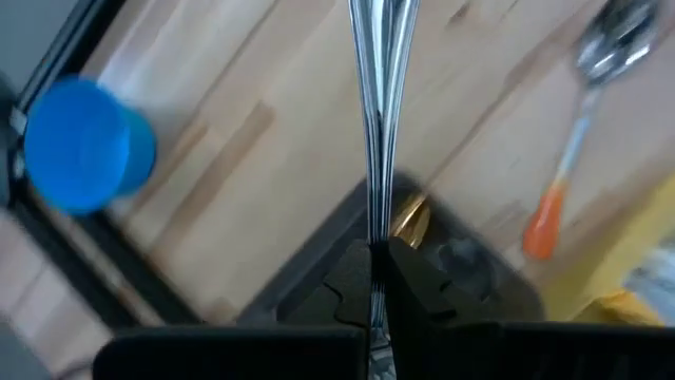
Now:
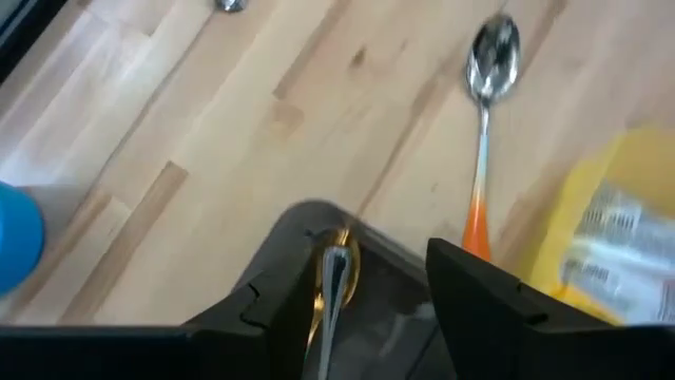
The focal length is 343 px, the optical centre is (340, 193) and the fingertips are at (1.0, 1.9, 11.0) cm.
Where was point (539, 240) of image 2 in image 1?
[612, 241]
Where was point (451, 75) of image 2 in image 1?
[562, 45]
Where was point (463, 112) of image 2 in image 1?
[564, 87]
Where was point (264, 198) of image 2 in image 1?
[344, 149]
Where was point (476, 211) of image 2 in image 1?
[552, 195]
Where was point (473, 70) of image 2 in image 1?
[589, 45]
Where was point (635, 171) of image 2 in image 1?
out of view
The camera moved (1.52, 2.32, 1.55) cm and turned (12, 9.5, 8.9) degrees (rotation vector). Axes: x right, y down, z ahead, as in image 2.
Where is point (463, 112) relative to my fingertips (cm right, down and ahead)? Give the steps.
Same point in image 1: (564, 87)
Lens distortion: small
With the camera's turn undone = (564, 87) rotated by (-12, -9.5, -8.9) degrees = (471, 142)
Disparity in y = 142 - 112 = 30 px
Pixels from centre = 142 - 193 = -51 px
Depth = (focal length × move down - pixels from centre × move ahead) / disparity = (343 × 2.32 - (-51) × 1.55) / 30 = (795.76 - (-79.05)) / 30 = 874.81 / 30 = 29.2 cm
Right of the camera = (x - centre x) × depth / focal length = (463 - 340) × 29.2 / 343 = 10.5 cm
Down from the camera = (y - centre y) × depth / focal length = (112 - 193) × 29.2 / 343 = -6.9 cm
From the fingertips = (right, down, depth) - fingertips = (10.5, -6.9, 29.2) - (1.0, 1.9, 11.0) = (9.5, -8.8, 18.2) cm
Between the fingers? no
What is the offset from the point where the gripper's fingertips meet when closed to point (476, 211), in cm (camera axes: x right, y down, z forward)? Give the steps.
Same point in image 1: (552, 195)
Lens distortion: small
With the camera's turn undone = (552, 195) rotated by (-12, -9.5, -8.9) degrees = (486, 238)
Disparity in y = 238 - 211 = 27 px
Pixels from centre = 238 - 193 = 45 px
Depth = (focal length × move down - pixels from centre × move ahead) / disparity = (343 × 2.32 - 45 × 1.55) / 27 = (795.76 - 69.75) / 27 = 726.01 / 27 = 26.9 cm
Right of the camera = (x - centre x) × depth / focal length = (476 - 340) × 26.9 / 343 = 10.7 cm
Down from the camera = (y - centre y) × depth / focal length = (211 - 193) × 26.9 / 343 = 1.4 cm
From the fingertips = (right, down, depth) - fingertips = (10.7, 1.4, 26.9) - (1.0, 1.9, 11.0) = (9.7, -0.5, 15.9) cm
Between the fingers? no
